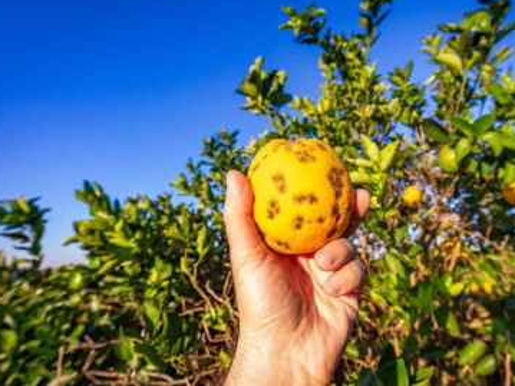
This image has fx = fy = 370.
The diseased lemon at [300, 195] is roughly 65 mm across.
